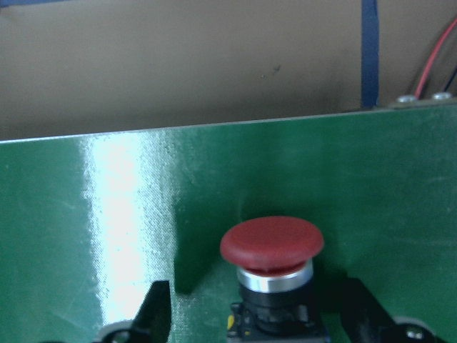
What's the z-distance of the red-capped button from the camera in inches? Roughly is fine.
5 in

